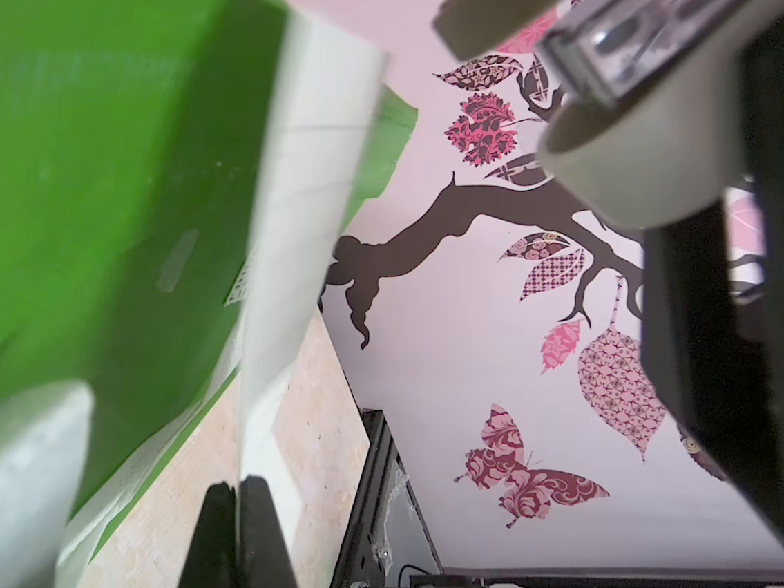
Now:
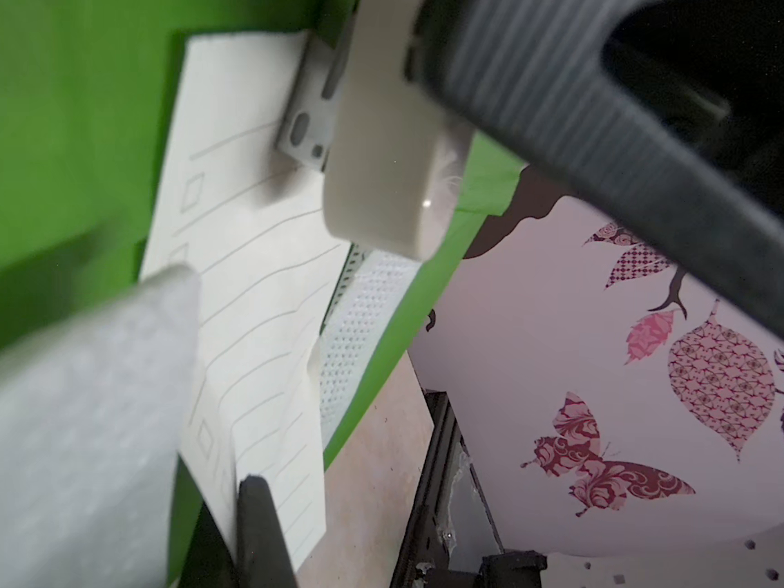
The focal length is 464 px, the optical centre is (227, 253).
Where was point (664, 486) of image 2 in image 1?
[582, 491]
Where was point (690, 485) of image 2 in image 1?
[604, 488]
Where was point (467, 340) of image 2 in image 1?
[399, 357]
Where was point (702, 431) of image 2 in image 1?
[611, 434]
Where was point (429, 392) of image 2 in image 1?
[365, 411]
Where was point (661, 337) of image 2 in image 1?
[570, 346]
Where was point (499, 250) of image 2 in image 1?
[422, 269]
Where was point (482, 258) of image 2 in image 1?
[406, 278]
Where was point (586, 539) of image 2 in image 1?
[517, 550]
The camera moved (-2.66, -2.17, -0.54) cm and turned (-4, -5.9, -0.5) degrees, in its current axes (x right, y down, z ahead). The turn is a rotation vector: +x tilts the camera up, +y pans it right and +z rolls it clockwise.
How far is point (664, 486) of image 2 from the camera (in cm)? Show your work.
In image 1: (582, 491)
Lens distortion: small, but non-square pixels can throw off triangulation
Depth by eye ≈ 65.8 cm
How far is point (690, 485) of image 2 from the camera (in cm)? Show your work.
In image 1: (604, 488)
Lens distortion: small, but non-square pixels can throw off triangulation
Depth by eye ≈ 63.9 cm
